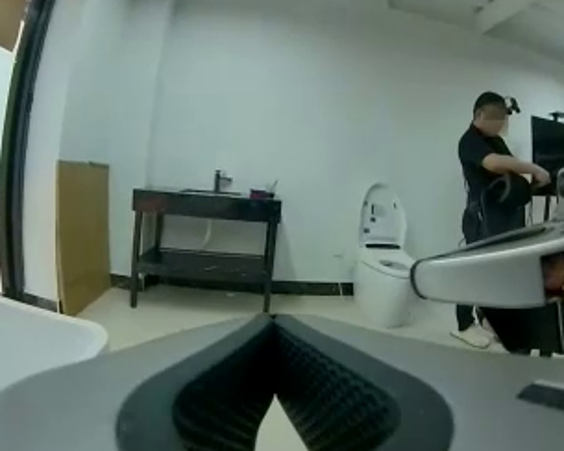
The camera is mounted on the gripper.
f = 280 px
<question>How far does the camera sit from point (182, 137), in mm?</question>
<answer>roughly 2078 mm</answer>
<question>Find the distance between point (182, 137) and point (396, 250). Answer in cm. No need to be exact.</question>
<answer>roughly 193 cm</answer>
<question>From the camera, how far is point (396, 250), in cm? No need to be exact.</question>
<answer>roughly 215 cm</answer>
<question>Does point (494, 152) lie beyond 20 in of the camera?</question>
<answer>yes</answer>
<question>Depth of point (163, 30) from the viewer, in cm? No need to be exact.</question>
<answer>roughly 174 cm</answer>
